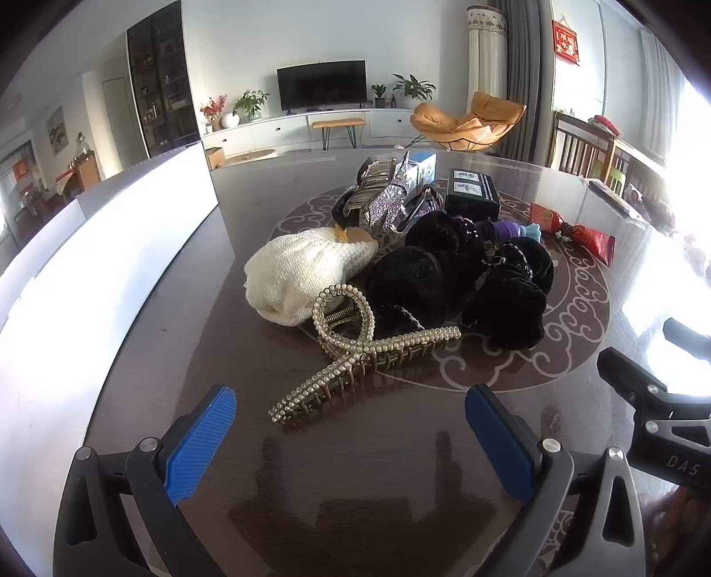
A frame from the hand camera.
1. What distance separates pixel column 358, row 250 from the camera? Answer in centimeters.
~18.8 centimeters
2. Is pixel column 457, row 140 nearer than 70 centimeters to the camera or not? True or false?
False
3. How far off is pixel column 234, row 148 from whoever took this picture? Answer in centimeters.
~230.3 centimeters
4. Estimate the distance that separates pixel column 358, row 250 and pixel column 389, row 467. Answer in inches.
~5.5 inches
